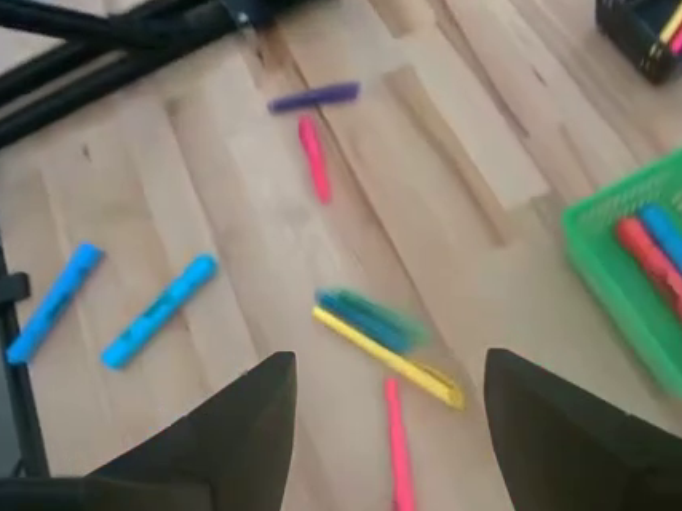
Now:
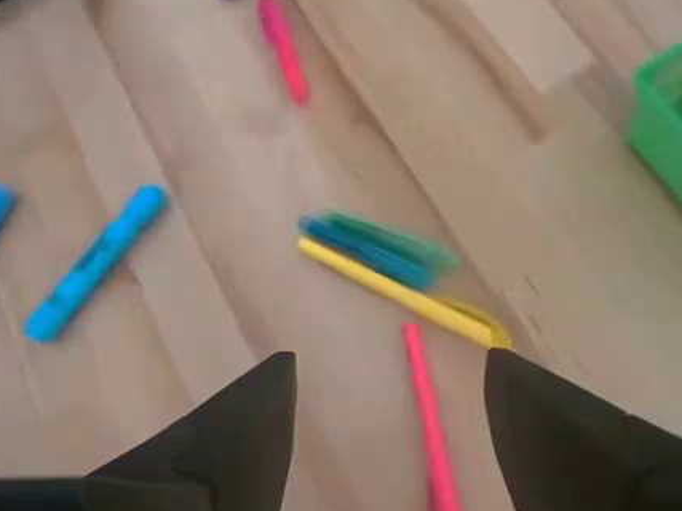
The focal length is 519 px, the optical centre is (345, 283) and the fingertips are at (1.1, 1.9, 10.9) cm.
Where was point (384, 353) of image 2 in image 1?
[369, 400]
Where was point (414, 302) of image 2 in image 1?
[394, 363]
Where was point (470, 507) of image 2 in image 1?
out of view
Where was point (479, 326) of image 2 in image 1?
[442, 386]
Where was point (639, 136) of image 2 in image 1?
[574, 252]
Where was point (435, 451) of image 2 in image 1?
[400, 478]
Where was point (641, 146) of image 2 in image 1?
[575, 259]
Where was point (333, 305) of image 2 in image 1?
[334, 360]
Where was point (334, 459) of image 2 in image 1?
[325, 480]
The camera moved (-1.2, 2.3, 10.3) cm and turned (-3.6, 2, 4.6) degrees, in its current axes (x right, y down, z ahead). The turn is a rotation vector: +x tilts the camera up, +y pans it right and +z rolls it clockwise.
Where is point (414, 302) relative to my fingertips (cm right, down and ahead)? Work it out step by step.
In image 1: (394, 363)
Lens distortion: small
With the camera's turn undone = (394, 363) rotated by (3.6, -2, -4.6) degrees = (380, 326)
Shift in x = 380 - 414 = -34 px
Pixels from centre = 380 - 345 = 35 px
Depth = (focal length · move right - pixels from centre · move ahead) / shift = (519 · (-1.2) - 35 · 10.3) / (-34) = (-622.8 - 360.5) / (-34) = -983.3 / (-34) = 28.9 cm
Right of the camera = (x - centre x) · depth / focal length = (414 - 345) · 28.9 / 519 = 3.8 cm
Down from the camera = (y - centre y) · depth / focal length = (302 - 283) · 28.9 / 519 = 1.1 cm
From the fingertips = (right, down, depth) - fingertips = (3.8, 1.1, 28.9) - (1.1, 1.9, 10.9) = (2.7, -0.8, 18.0) cm
Between the fingers? no
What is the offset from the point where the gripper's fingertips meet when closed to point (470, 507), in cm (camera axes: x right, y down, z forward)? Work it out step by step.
In image 1: out of view, so can't triangulate
Depth by eye ≈ 27.1 cm
Right of the camera = (x - centre x) · depth / focal length = (470 - 345) · 27.1 / 519 = 6.5 cm
Down from the camera = (y - centre y) · depth / focal length = (507 - 283) · 27.1 / 519 = 11.7 cm
From the fingertips = (right, down, depth) - fingertips = (6.5, 11.7, 27.1) - (1.1, 1.9, 10.9) = (5.4, 9.8, 16.2) cm
Between the fingers? no
